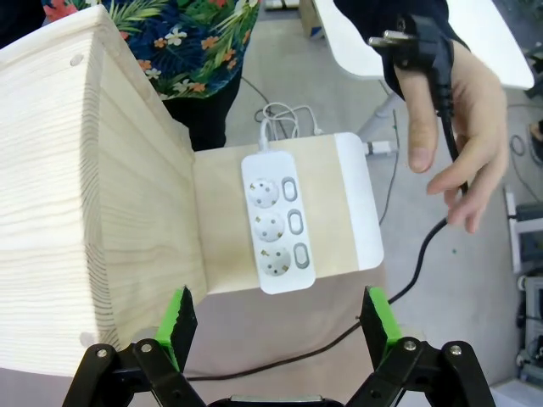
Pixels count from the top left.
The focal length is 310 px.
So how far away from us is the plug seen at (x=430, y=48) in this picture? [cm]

16.2 centimetres from the camera.

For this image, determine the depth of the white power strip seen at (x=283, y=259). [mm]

It's 369 millimetres away.

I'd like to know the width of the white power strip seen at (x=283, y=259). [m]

0.068 metres

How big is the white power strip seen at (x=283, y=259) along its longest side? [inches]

Estimated 7.0 inches.

